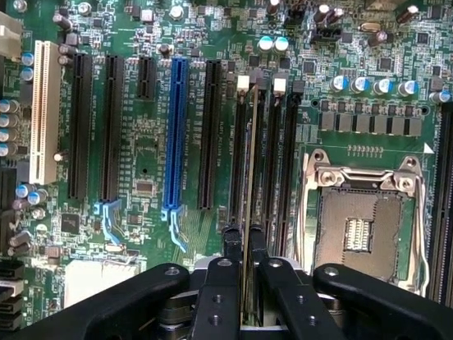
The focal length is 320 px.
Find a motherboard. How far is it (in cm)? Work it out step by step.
Pixel: (144, 150)
Edge pixels: (2, 156), (438, 142)
Span in the image = √((438 − 2)² + (156 − 142)²) = 436 px
True span ≈ 27.1 cm
Distance from the camera = focal length × true span / span in the image = 320 × 27.1 / 436 = 19.9 cm
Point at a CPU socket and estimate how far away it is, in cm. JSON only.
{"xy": [361, 224], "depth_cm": 19.9}
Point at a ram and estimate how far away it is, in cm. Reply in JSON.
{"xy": [250, 150], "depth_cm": 19.4}
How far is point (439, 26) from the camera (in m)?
0.194
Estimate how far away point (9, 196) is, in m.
0.203
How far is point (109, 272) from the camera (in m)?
0.203
